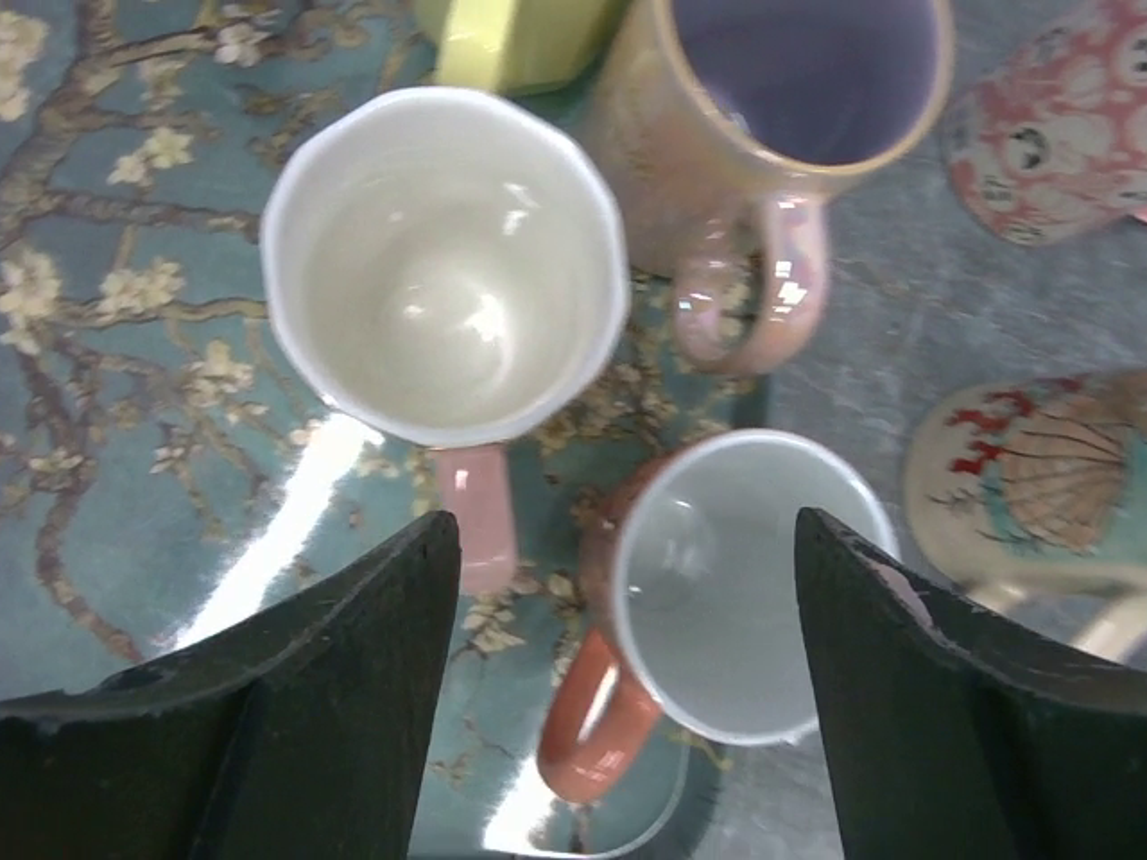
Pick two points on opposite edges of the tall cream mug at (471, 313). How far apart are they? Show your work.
Physical size ≈ 7.8 cm
Edge pixels: (342, 411), (614, 206)
Size in the image = √((614 − 342)² + (411 − 206)²) = 341 px
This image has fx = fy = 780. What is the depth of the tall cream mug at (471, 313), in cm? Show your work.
Depth = focal length × physical size ÷ size in the image = 780 × 7.8 ÷ 341 = 17.8 cm
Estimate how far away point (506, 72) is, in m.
0.203
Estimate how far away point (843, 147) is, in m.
0.241
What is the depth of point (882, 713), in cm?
10.2
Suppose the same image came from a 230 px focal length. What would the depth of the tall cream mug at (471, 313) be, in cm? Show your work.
Depth = focal length × physical size ÷ size in the image = 230 × 7.8 ÷ 341 = 5.3 cm
